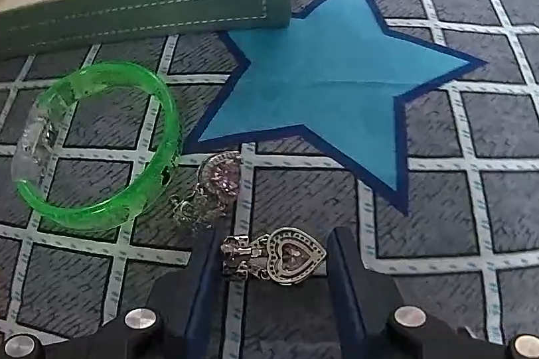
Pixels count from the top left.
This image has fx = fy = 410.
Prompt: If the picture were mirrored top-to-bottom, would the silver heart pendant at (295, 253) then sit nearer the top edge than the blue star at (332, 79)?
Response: yes

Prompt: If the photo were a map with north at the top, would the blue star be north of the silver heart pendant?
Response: yes

